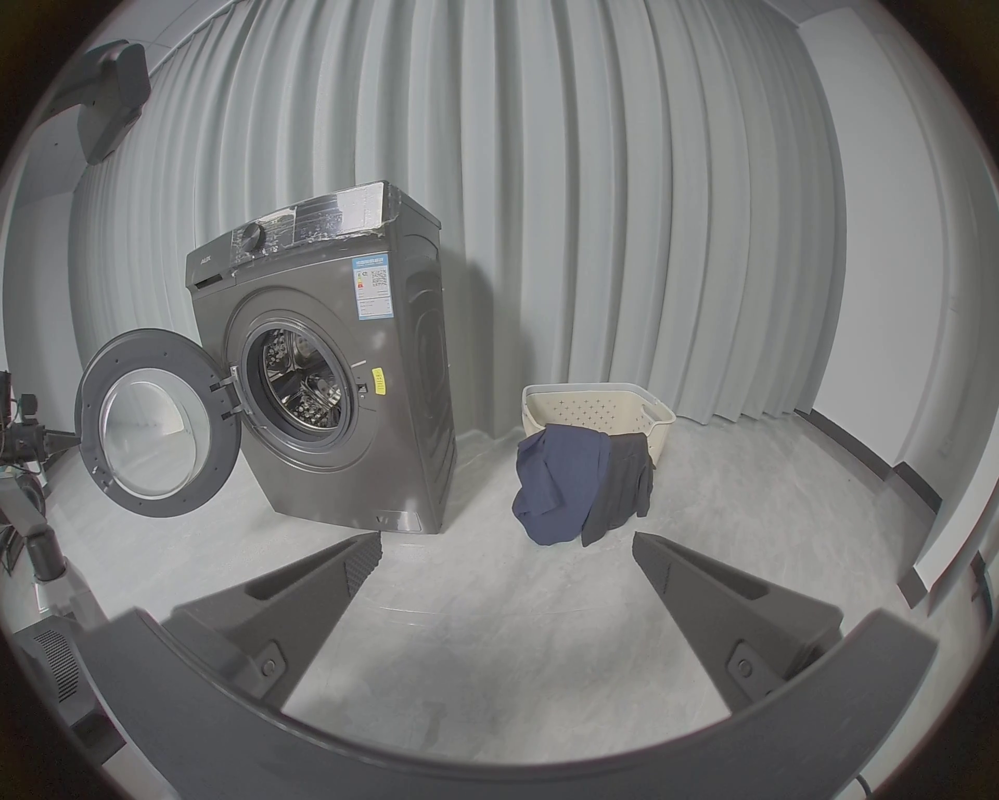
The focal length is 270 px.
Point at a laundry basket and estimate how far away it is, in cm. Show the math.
Position in the image: (584, 391)
Opposite edges: (522, 398), (668, 429)
Size in the image = √((668 − 522)² + (429 − 398)²) = 149 px
True size ≈ 40.6 cm
Depth = focal length × true size ÷ size in the image = 270 × 40.6 ÷ 149 = 73.6 cm
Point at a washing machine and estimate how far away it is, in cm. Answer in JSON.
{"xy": [418, 345], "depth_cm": 55.8}
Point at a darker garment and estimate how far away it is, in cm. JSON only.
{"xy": [624, 478], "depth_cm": 60.1}
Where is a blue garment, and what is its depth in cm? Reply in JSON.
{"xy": [558, 475], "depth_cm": 57.6}
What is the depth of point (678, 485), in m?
0.852
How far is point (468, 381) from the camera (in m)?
1.120
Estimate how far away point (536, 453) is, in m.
0.573
